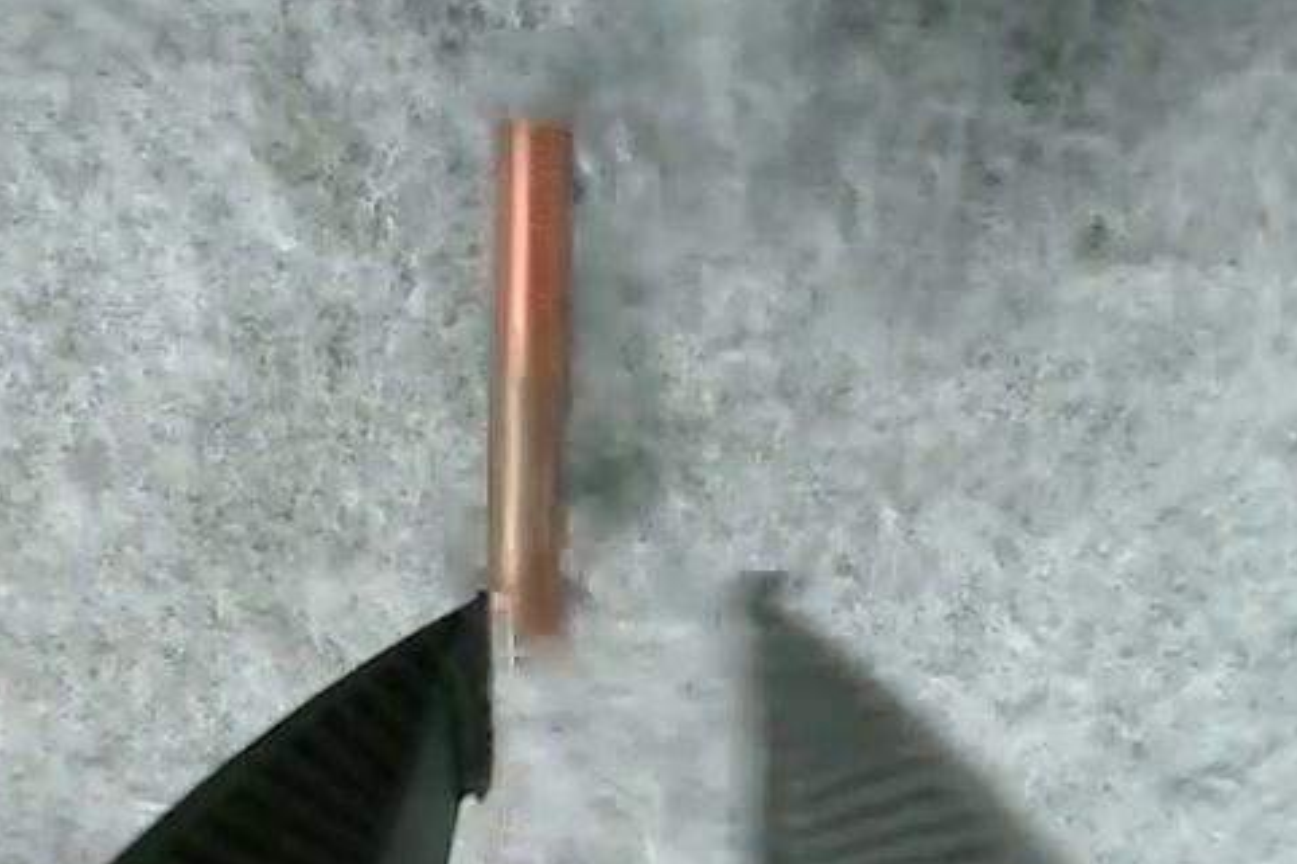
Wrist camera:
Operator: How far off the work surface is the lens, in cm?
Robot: approx. 15.4 cm
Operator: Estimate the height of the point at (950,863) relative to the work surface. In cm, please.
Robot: approx. 8.8 cm
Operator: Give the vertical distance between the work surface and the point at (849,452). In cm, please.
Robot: approx. 0.0 cm
